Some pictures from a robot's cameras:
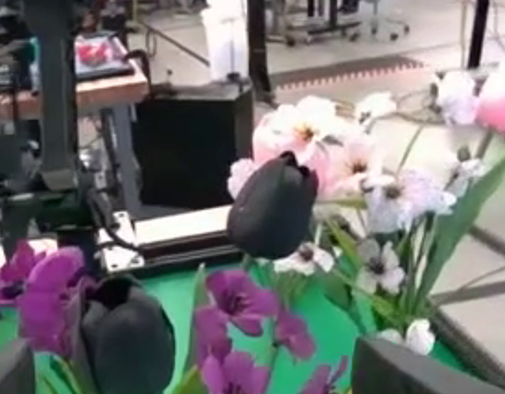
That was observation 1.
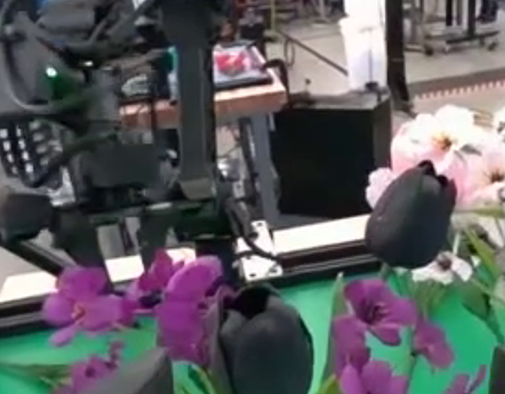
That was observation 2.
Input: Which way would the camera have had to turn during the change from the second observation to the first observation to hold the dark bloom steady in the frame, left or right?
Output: left
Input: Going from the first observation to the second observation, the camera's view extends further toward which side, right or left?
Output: left
